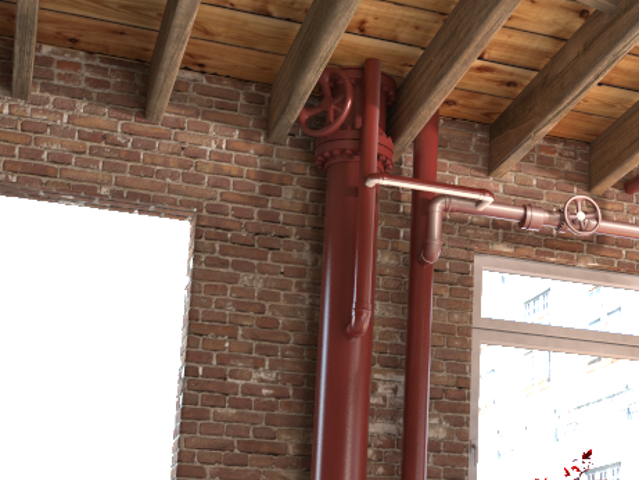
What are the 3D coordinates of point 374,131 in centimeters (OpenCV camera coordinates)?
(26, -51, 584)

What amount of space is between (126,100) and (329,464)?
199 cm

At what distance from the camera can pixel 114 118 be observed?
6046 millimetres

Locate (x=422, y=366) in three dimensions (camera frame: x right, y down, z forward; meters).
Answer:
(0.49, 0.60, 5.80)

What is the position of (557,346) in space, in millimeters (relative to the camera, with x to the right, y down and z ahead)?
(1255, 554, 6366)

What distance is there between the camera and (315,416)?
5665mm

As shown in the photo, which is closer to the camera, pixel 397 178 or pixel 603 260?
pixel 397 178

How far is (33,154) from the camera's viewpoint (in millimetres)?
5902

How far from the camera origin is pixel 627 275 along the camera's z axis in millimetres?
6617

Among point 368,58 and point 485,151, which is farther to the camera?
point 485,151

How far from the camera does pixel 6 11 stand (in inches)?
228

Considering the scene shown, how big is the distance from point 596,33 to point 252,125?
1785 mm

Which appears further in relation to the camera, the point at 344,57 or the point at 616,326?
the point at 616,326

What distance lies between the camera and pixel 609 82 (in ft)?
19.7

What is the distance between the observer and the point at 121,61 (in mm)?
6133

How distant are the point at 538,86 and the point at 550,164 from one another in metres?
0.74

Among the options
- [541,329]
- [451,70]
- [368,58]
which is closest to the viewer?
[451,70]

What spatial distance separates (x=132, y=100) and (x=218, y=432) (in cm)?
163

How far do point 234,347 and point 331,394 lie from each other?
552mm

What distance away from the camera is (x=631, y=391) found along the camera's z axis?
253 inches

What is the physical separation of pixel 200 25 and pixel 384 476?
2257 mm

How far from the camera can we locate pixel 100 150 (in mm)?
5985

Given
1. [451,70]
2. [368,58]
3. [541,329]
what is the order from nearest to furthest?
[451,70] → [368,58] → [541,329]
